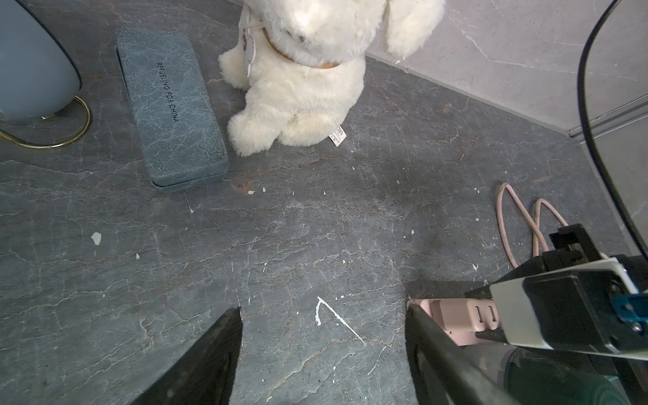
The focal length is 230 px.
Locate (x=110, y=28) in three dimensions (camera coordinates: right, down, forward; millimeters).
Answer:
(-238, -173, 252)

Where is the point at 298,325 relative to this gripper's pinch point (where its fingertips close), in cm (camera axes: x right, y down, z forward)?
(-2.5, 7.0, 12.6)

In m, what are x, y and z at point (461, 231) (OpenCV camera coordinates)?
(0.209, 0.054, 0.342)

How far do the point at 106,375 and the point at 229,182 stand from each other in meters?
0.168

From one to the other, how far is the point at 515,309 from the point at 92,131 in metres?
0.357

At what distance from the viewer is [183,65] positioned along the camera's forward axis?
0.765ft

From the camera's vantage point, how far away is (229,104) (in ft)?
0.896

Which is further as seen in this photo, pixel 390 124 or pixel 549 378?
pixel 390 124

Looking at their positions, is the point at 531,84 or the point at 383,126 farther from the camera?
the point at 531,84

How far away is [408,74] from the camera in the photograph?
0.429 meters

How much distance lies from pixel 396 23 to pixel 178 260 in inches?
9.89

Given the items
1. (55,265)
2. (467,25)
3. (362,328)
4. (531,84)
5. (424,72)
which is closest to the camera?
(55,265)

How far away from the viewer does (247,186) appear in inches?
9.80

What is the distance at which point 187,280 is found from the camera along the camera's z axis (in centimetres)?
20.2

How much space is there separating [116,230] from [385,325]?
276 millimetres

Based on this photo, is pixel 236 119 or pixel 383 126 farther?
pixel 383 126

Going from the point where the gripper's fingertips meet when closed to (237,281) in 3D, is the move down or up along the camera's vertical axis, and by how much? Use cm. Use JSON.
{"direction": "down", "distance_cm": 2.8}

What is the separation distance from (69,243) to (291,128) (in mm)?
215

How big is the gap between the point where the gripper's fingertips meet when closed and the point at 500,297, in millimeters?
112

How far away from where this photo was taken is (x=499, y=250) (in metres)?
0.358

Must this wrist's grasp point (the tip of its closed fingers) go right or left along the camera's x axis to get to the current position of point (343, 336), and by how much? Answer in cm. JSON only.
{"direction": "right", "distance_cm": 2.1}

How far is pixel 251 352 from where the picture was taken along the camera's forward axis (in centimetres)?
20.1

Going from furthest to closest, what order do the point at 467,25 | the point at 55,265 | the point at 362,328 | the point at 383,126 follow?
the point at 467,25, the point at 383,126, the point at 362,328, the point at 55,265

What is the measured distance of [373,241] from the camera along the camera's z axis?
282 mm

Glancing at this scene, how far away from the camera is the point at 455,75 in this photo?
0.477m

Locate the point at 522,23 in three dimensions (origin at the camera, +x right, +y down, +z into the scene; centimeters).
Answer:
(34.9, -27.9, 39.6)

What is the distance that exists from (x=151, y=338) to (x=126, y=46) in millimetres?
250
